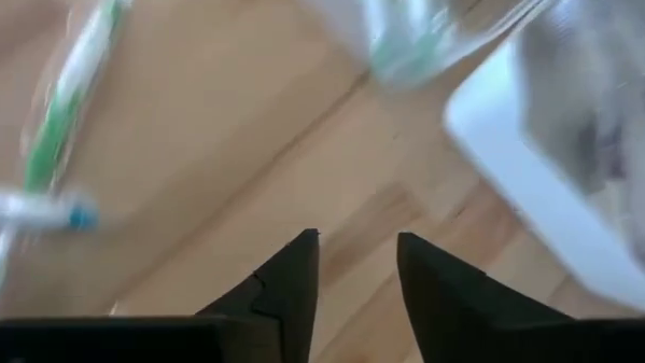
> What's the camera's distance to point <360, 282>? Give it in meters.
0.208 meters
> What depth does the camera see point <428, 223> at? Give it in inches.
8.6 inches
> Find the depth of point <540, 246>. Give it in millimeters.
227 millimeters
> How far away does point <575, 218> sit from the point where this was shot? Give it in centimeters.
19.0 centimeters
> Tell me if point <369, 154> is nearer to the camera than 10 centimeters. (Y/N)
N
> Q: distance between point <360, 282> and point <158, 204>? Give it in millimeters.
125 millimeters
